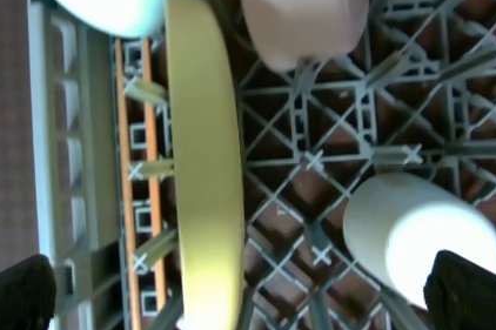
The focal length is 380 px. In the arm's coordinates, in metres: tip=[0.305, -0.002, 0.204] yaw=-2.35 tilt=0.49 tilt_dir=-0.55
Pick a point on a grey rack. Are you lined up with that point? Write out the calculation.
Grey rack: at (355, 149)
Going straight down, the gripper lands at: (249, 247)
Error right in the image ≈ 0.068 m
Error up in the image ≈ 0.045 m
Image right, in the arm's axes = (cos(yaw), sin(yaw)) = (cos(-2.35), sin(-2.35)) = (-0.703, -0.711)
Image up, in the arm's axes = (-sin(yaw), cos(yaw)) = (0.711, -0.703)
Move = error right · image right + error up · image up = 0.068 · (-0.703, -0.711) + 0.045 · (0.711, -0.703) = (-0.016, -0.080) m
Goal = tip + move = (0.305, -0.002) + (-0.016, -0.080) = (0.289, -0.082) m
Distance to move = √((-0.016)² + (-0.080)²) = 0.082 m
Lined up (within 0.02 m)? 0.082 ≥ 0.02, so no
